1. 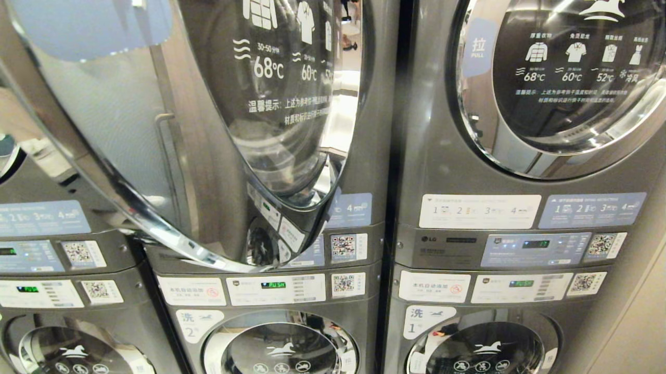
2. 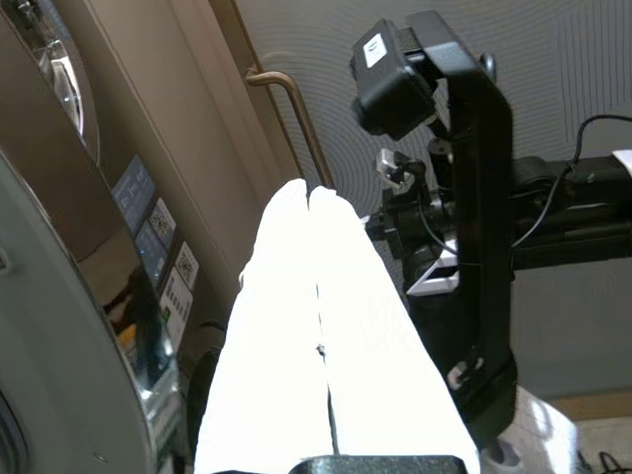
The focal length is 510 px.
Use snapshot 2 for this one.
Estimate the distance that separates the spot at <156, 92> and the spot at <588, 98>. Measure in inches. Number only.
35.1
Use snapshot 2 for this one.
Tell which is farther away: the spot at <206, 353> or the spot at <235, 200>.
spot at <235, 200>
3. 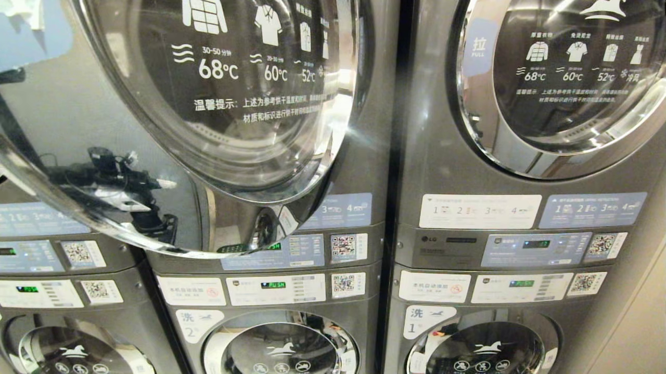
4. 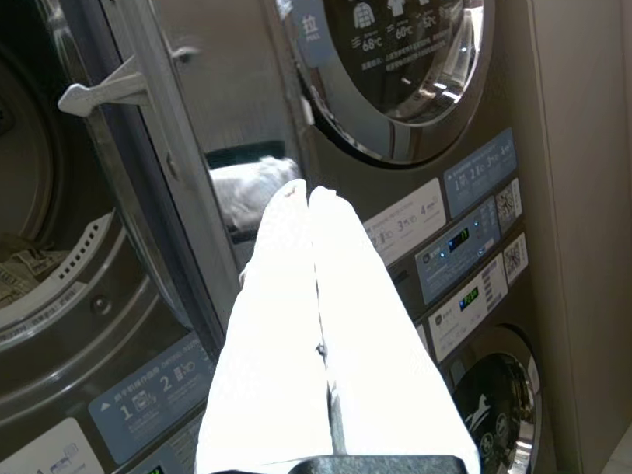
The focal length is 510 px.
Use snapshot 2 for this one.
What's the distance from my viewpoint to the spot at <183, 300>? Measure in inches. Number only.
45.7
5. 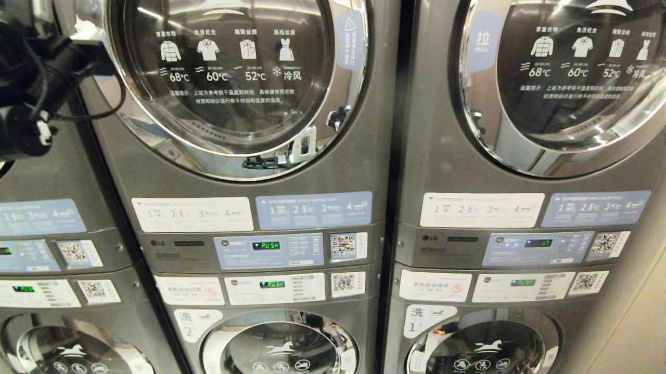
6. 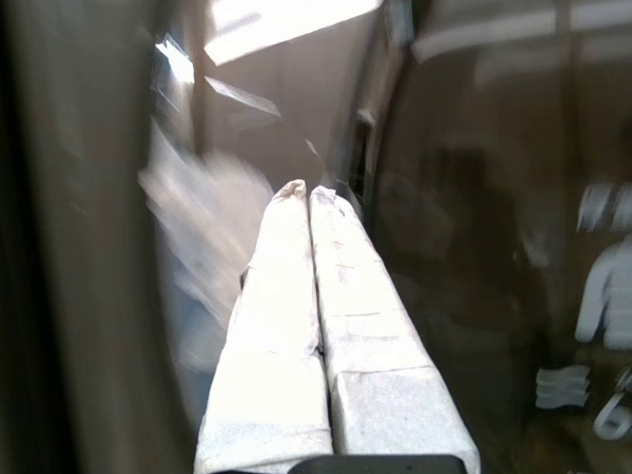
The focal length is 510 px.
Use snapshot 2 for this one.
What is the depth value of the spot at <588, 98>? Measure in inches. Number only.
35.5
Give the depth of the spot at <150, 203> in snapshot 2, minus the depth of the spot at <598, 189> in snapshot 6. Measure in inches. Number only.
36.1
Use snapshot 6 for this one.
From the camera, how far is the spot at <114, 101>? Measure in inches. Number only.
8.1
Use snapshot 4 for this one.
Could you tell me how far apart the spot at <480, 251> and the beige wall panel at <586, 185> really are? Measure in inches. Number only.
18.4
